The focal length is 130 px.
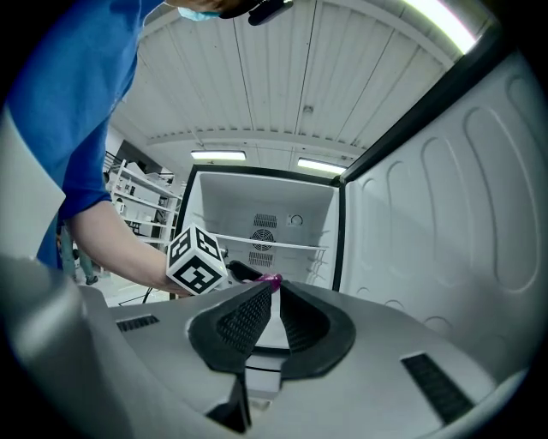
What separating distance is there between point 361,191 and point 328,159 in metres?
2.735

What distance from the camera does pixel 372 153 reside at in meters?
0.169

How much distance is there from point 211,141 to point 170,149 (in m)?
1.499

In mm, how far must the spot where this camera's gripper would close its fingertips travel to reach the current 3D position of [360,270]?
169

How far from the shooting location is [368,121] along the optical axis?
1380 mm

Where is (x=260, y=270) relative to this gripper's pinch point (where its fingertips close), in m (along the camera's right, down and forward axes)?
(-0.052, 0.144, 0.362)

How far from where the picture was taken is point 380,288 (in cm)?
13.5

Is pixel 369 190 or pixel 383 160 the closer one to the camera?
pixel 383 160

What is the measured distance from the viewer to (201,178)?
1.033 ft

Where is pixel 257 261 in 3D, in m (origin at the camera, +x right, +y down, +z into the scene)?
(-0.072, 0.162, 0.474)

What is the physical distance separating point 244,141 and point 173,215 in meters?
3.047

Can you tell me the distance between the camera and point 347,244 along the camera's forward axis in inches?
8.54

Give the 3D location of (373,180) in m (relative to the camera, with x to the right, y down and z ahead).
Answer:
(0.161, -0.063, 0.181)

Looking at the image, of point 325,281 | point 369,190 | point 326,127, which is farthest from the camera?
point 326,127

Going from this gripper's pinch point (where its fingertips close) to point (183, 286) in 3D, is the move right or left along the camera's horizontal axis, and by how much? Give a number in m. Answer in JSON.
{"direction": "left", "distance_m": 0.128}

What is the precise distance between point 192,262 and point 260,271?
0.352m

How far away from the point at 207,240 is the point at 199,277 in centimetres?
6.1

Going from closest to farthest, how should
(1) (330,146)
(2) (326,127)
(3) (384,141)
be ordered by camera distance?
(3) (384,141)
(2) (326,127)
(1) (330,146)

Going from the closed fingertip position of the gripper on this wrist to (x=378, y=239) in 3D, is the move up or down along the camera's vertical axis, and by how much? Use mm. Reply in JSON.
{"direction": "up", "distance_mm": 22}

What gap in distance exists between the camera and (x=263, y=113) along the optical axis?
1638 mm

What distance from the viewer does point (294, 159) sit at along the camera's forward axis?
2679 millimetres

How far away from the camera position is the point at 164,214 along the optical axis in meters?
3.090

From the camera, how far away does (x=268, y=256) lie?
0.479 meters

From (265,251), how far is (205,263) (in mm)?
335

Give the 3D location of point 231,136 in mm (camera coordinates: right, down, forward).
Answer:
(-790, -1440, 1998)

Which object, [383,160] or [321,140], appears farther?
[321,140]

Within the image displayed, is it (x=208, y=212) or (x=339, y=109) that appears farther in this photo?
(x=339, y=109)
